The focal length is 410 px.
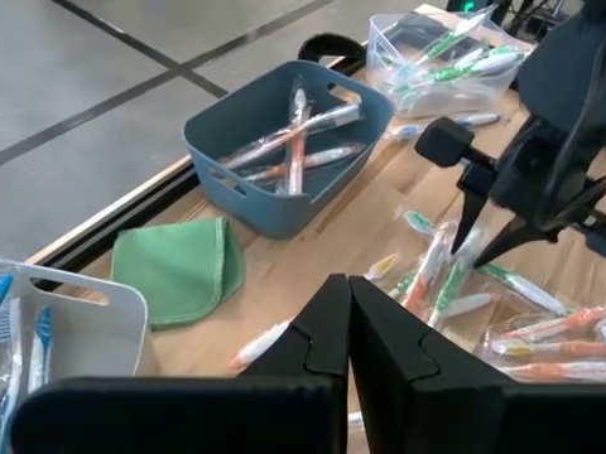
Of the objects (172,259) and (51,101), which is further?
(51,101)

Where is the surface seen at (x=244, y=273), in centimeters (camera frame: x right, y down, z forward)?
(-5.4, 4.3, 38.0)

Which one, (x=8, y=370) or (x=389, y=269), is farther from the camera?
(x=389, y=269)

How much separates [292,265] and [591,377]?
27.5 cm

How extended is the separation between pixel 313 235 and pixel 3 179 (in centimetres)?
159.6

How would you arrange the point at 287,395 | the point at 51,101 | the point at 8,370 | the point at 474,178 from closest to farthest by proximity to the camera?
the point at 287,395 < the point at 8,370 < the point at 474,178 < the point at 51,101

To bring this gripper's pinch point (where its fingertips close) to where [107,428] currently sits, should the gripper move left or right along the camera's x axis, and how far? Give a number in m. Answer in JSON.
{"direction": "left", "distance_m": 0.029}

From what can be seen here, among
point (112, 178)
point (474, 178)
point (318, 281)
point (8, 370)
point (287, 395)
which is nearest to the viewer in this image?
point (287, 395)

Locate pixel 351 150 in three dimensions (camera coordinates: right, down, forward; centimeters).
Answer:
(5.7, -9.0, 48.2)

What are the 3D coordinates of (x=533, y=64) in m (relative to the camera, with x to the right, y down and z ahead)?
(0.138, -0.097, 0.242)

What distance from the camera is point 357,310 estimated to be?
0.279 ft

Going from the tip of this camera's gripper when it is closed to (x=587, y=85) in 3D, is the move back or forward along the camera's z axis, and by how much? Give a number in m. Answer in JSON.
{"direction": "forward", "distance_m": 0.119}

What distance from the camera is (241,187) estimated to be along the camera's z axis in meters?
0.356

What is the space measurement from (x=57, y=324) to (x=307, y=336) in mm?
299

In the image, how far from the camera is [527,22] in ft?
7.689

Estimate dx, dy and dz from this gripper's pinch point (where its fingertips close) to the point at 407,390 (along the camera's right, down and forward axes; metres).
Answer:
(0.003, 0.004, -0.050)

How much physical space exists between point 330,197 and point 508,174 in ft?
0.580

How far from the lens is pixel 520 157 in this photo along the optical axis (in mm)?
290

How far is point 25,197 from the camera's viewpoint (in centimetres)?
148.6

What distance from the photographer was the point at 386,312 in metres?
0.081

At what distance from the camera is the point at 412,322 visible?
7.7cm

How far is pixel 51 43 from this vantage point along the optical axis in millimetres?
2171

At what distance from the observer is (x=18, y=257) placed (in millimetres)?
1318

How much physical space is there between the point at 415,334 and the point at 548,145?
10.80 inches

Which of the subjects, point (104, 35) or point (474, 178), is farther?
point (104, 35)

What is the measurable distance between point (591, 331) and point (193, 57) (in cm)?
227.2

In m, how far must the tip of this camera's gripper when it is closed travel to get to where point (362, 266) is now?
0.293
